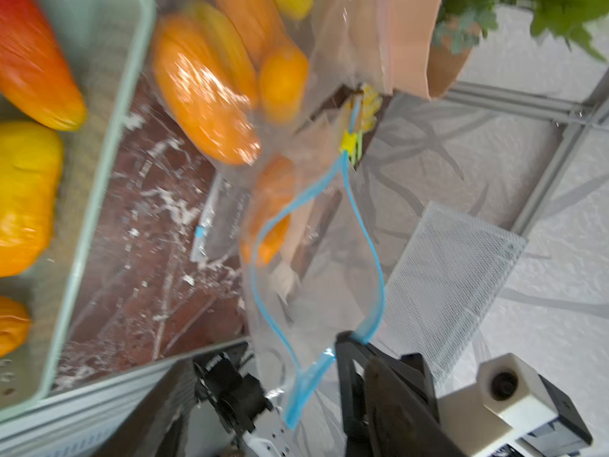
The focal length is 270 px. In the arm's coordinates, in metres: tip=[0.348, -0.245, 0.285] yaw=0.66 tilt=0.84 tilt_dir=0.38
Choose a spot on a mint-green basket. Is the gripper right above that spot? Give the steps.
Mint-green basket: at (100, 16)
Where the gripper would land: (69, 158)
Offset right in the picture ≈ 0.067 m
Offset up in the picture ≈ 0.085 m
Picture right, in the arm's axes = (cos(yaw), sin(yaw)) = (cos(0.66), sin(0.66)) = (0.790, 0.613)
Picture up, in the arm's axes = (-sin(yaw), cos(yaw)) = (-0.613, 0.790)
Move = offset right * picture right + offset up * picture up = 0.067 * (0.790, 0.613) + 0.085 * (-0.613, 0.790) = (0.001, 0.108) m
Target = tip + move = (0.348, -0.245) + (0.001, 0.108) = (0.349, -0.137) m
Distance to move = sqrt(0.001^2 + 0.108^2) = 0.108 m
Lined up (within 0.02 m)? 0.108 >= 0.02, so no
